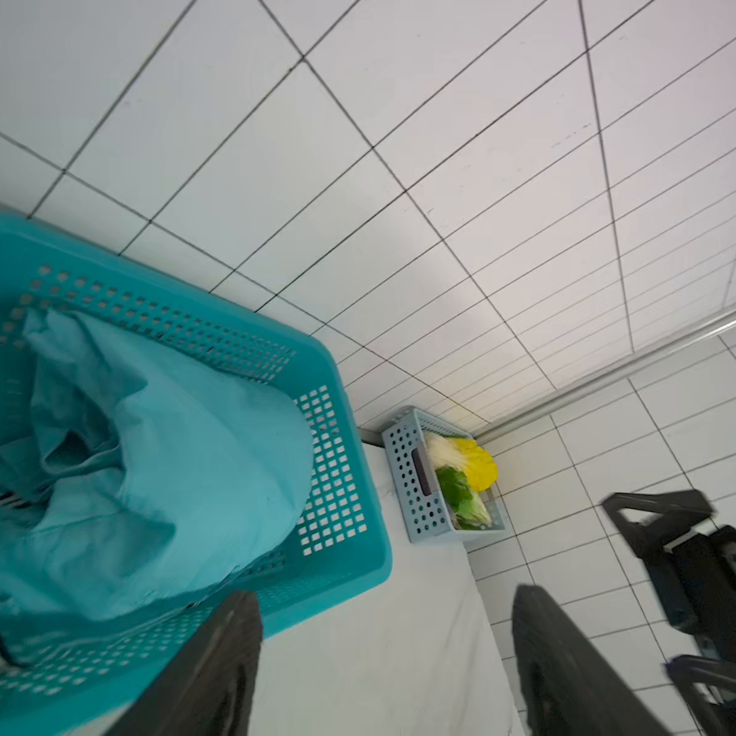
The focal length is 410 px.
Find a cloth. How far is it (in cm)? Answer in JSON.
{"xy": [168, 466], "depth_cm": 25.9}
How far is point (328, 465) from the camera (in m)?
0.468
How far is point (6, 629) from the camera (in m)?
0.217
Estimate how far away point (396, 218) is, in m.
0.366
